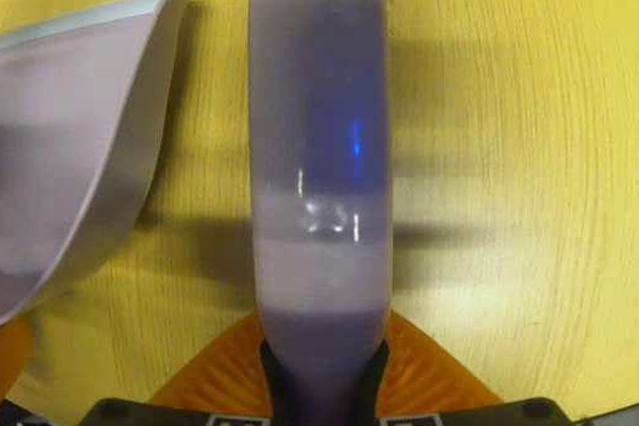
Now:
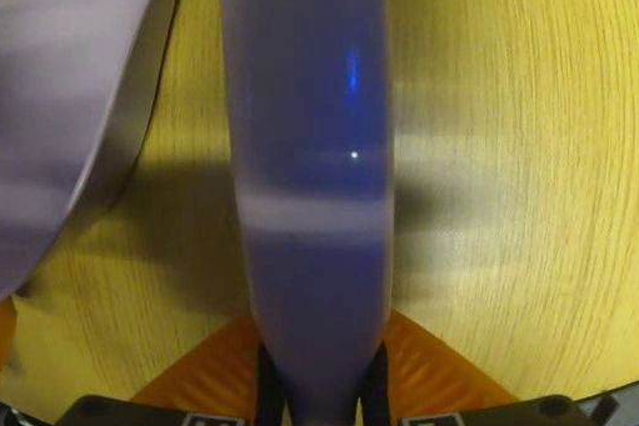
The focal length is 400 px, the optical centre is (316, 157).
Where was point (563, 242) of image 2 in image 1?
[530, 277]
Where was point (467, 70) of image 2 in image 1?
[444, 132]
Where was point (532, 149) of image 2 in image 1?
[499, 196]
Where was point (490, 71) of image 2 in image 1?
[464, 132]
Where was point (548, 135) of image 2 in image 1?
[514, 185]
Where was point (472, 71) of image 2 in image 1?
[448, 133]
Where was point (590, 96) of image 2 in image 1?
[555, 151]
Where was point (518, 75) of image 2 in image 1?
[488, 135]
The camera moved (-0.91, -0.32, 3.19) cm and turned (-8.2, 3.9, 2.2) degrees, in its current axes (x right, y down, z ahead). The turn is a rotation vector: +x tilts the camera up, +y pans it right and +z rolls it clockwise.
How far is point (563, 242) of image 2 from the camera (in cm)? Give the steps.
Same point in image 1: (530, 277)
Lens distortion: too large to triangulate
Depth by eye ≈ 12.3 cm
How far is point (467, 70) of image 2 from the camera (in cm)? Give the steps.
Same point in image 1: (444, 132)
Lens distortion: too large to triangulate
Depth by eye ≈ 11.9 cm
